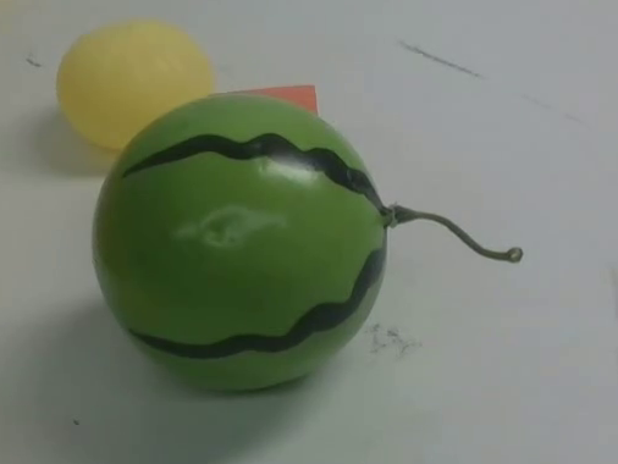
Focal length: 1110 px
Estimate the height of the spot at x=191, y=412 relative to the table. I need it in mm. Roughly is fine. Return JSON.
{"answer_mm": 0}
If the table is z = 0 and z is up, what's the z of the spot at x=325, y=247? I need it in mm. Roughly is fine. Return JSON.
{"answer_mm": 54}
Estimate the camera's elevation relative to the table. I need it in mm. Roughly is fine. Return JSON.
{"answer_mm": 217}
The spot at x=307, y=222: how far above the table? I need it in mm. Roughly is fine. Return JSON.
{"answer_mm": 61}
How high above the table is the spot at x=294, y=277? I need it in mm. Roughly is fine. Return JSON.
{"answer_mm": 50}
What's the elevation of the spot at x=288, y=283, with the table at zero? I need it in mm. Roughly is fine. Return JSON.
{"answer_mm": 50}
